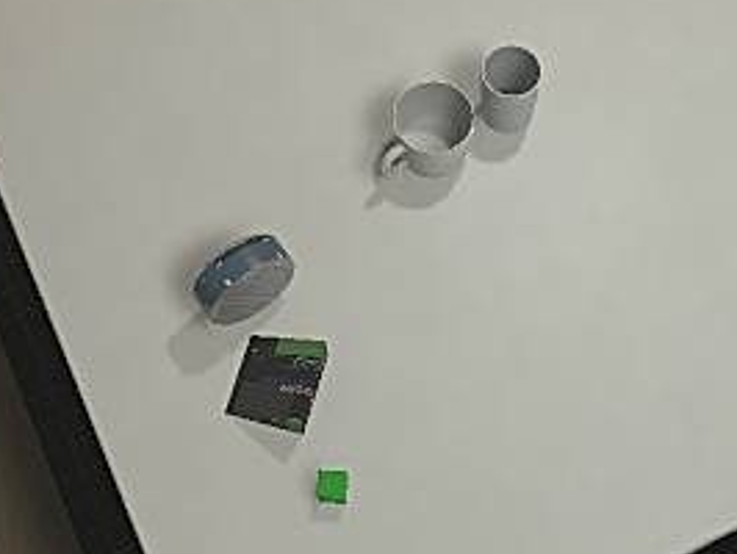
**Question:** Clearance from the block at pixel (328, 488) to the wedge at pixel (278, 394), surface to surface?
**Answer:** 4 cm

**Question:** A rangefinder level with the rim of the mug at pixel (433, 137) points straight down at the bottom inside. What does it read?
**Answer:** 6 cm

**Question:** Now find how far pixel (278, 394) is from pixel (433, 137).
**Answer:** 28 cm

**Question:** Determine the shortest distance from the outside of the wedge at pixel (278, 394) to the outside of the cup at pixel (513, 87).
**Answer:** 26 cm

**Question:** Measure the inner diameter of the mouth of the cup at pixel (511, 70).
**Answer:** 5 cm

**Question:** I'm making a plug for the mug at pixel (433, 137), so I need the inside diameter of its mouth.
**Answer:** 7 cm

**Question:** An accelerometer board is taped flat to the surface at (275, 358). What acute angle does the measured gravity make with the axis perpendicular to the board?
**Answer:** 29°

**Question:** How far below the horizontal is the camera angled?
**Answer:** 69°

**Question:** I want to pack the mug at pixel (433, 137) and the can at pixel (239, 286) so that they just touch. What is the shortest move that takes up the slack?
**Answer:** 11 cm

